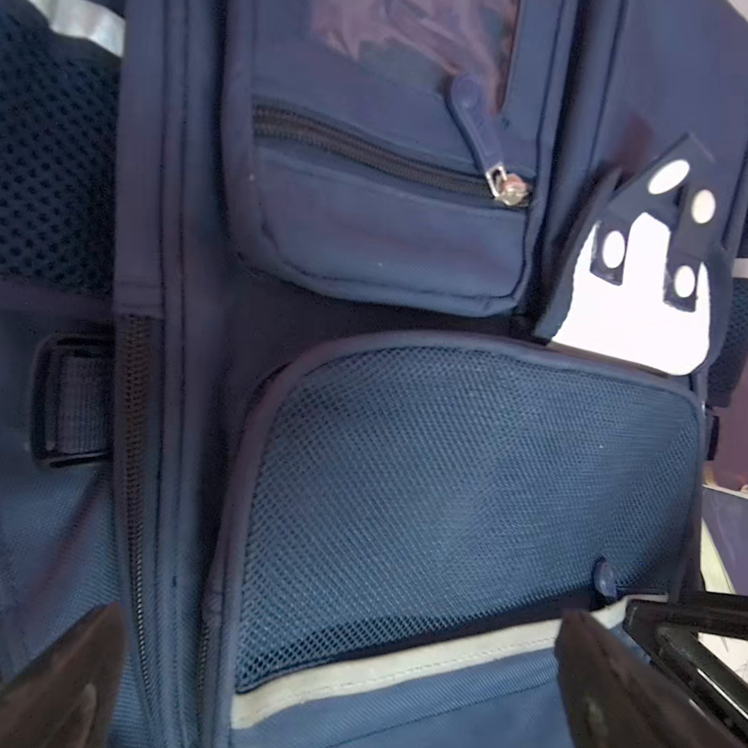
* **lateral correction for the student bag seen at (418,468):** right
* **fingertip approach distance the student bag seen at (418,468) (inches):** 2
